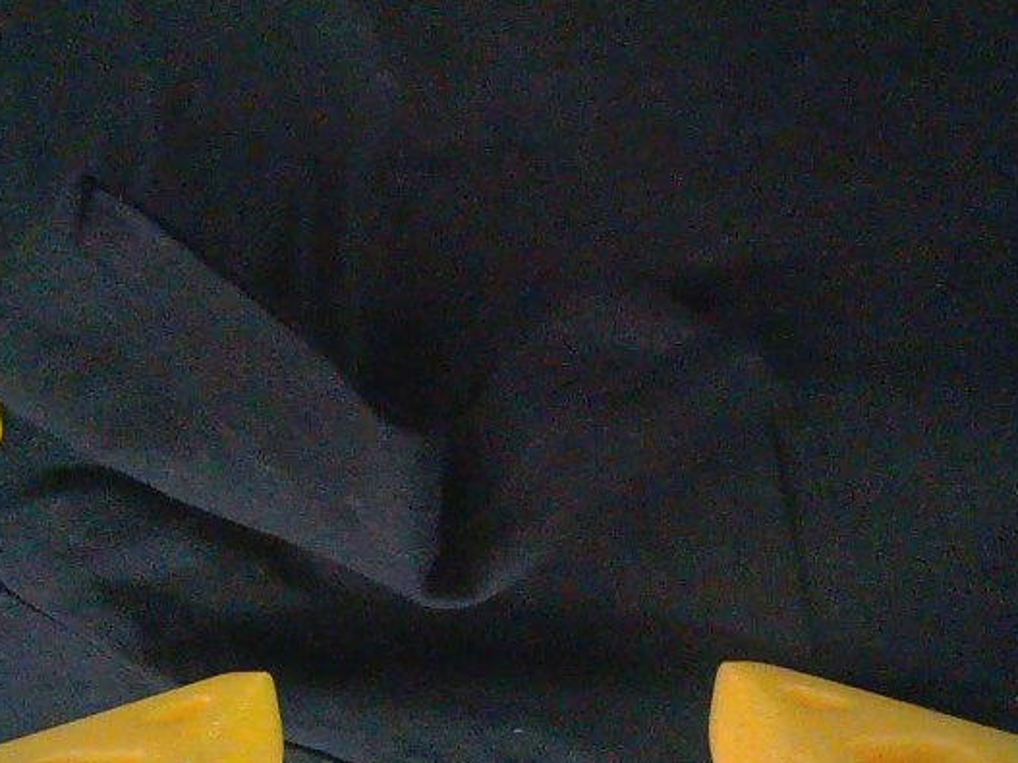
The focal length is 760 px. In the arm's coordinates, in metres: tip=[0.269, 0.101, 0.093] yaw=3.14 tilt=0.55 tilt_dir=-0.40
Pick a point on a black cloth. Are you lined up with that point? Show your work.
Black cloth: at (491, 344)
Going straight down, the gripper lands at: (663, 521)
Offset right in the picture ≈ -0.043 m
Offset up in the picture ≈ 0.032 m
Picture right, in the arm's axes = (cos(yaw), sin(yaw)) = (cos(3.14), sin(3.14)) = (-1.000, 0.002)
Picture up, in the arm's axes = (-sin(yaw), cos(yaw)) = (-0.002, -1.000)
Move = offset right × picture right + offset up × picture up = -0.043 × (-1.000, 0.002) + 0.032 × (-0.002, -1.000) = (0.043, -0.032) m
Target = tip + move = (0.269, 0.101) + (0.043, -0.032) = (0.312, 0.069) m
Length of the move = √(0.043² + (-0.032)²) = 0.054 m
Lined up (within 0.02 m)? 0.054 ≥ 0.02, so no
